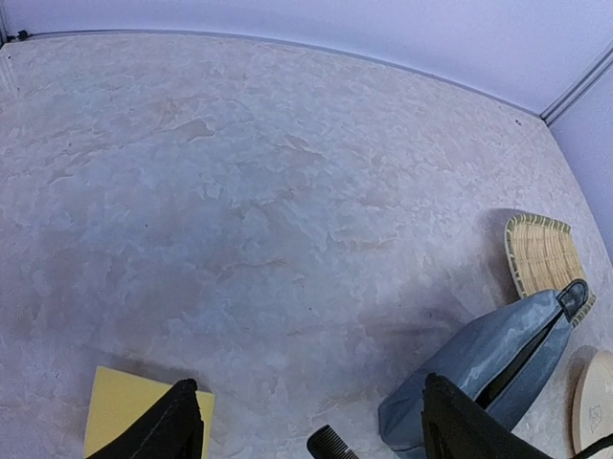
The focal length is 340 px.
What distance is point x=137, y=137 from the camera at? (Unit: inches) 12.1 inches.
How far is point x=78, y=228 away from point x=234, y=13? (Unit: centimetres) 36.8 centimetres.
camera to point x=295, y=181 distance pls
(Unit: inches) 13.4 inches.
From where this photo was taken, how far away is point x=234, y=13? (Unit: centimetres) 41.7 centimetres.
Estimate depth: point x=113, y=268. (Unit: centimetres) 24.6 centimetres.
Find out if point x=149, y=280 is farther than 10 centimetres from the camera Yes.
